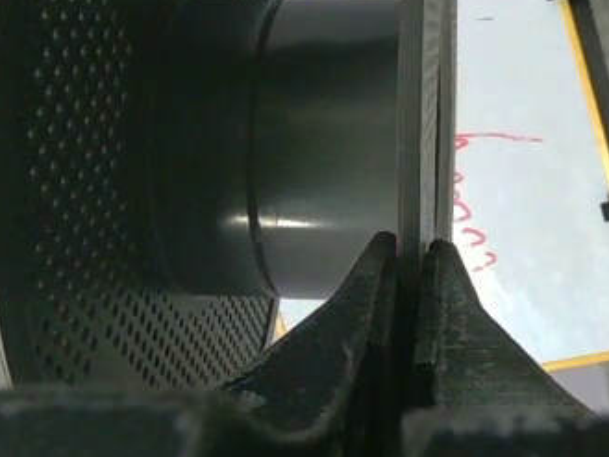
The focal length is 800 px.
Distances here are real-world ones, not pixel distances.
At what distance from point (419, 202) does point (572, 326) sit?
0.45 meters

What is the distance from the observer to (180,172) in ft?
0.57

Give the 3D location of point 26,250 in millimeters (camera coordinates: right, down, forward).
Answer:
(-44, 3, 140)

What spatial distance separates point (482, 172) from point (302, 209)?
391 millimetres

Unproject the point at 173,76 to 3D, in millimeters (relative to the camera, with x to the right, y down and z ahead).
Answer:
(-27, -32, 174)

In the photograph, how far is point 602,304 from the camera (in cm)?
52.5

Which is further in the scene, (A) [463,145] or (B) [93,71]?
(A) [463,145]

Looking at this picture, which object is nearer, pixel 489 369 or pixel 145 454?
pixel 145 454

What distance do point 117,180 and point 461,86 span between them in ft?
1.34

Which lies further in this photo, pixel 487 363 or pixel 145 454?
pixel 487 363

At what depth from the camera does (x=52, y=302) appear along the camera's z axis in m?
0.15

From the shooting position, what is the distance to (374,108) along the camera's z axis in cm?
16.6

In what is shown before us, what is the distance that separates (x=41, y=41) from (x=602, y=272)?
457 millimetres

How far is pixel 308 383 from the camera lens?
0.277ft

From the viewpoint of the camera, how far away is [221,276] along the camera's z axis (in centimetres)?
18.4

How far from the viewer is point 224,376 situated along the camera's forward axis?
8.07 inches

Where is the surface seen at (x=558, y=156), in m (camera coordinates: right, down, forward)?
(0.170, -0.048, 0.517)

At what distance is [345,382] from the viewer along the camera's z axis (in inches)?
3.31

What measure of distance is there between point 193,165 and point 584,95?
0.40 meters

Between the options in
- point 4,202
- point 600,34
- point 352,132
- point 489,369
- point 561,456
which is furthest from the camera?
point 600,34

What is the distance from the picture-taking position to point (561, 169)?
0.52 m

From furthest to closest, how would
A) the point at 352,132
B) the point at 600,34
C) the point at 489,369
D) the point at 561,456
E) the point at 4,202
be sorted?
the point at 600,34
the point at 352,132
the point at 4,202
the point at 489,369
the point at 561,456

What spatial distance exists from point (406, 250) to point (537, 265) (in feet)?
1.45
